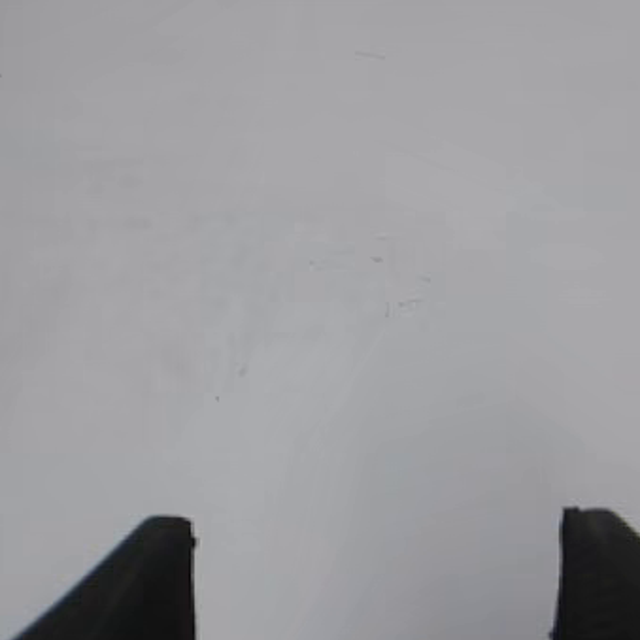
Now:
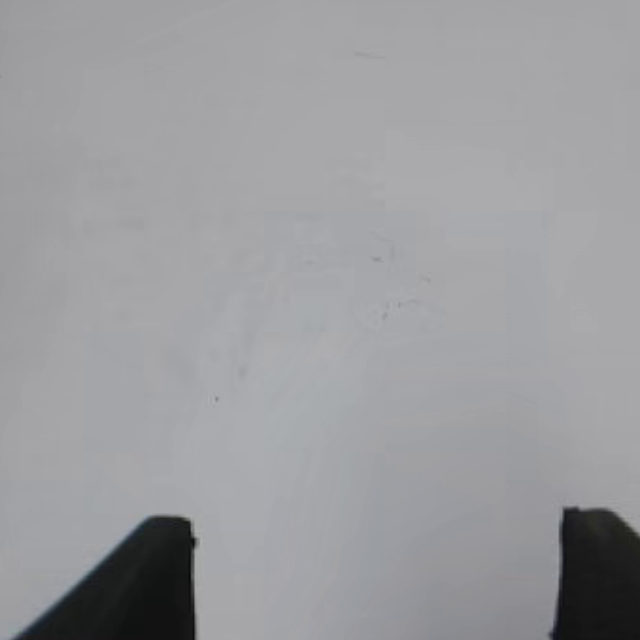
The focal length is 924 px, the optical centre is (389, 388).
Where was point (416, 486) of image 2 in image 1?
[416, 486]
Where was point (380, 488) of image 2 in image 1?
[380, 488]
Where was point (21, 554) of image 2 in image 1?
[21, 554]
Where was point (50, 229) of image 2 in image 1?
[49, 228]
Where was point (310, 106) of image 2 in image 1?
[310, 105]
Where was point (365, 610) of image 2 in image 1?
[365, 611]
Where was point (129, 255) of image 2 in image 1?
[129, 255]
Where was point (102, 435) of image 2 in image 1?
[103, 434]
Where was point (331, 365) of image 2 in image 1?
[331, 365]
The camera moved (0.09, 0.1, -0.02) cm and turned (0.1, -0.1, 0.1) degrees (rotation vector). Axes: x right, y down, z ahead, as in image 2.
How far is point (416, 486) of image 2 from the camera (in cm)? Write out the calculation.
Match in image 1: (416, 486)
Lens distortion: small
Corrected for the turn = (416, 486) rotated by (-0.1, 0.1, -0.1) degrees = (418, 488)
Parallax in x = 418 - 416 = 2 px, too small to triangulate
Estimated depth ≈ 39.7 cm
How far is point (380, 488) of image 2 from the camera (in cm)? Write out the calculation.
Match in image 1: (380, 488)
Lens distortion: small
Corrected for the turn = (380, 488) rotated by (-0.1, 0.1, -0.1) degrees = (382, 490)
Parallax in x = 382 - 380 = 2 px, too small to triangulate
Estimated depth ≈ 39.6 cm
